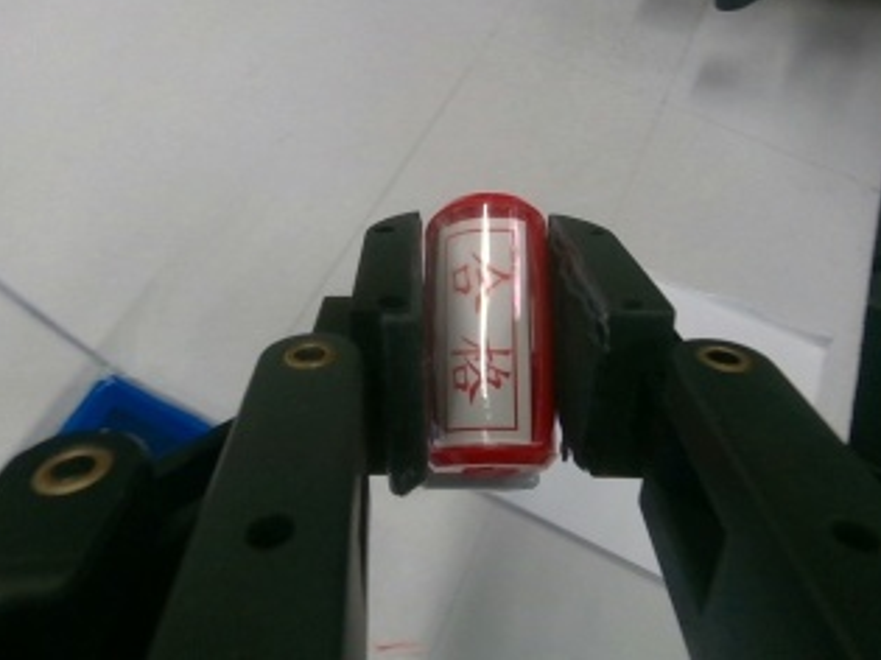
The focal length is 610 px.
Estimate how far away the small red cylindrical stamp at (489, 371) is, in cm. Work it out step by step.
True size ≈ 4.9 cm
Edge pixels: (483, 194), (494, 476)
Apparent size = √((494 - 483)² + (476 - 194)²) = 282 px
Distance from the camera = focal length × true size / apparent size = 610 × 4.9 / 282 = 10.6 cm
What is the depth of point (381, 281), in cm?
9.2
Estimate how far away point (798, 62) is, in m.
0.318
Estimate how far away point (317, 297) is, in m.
0.229
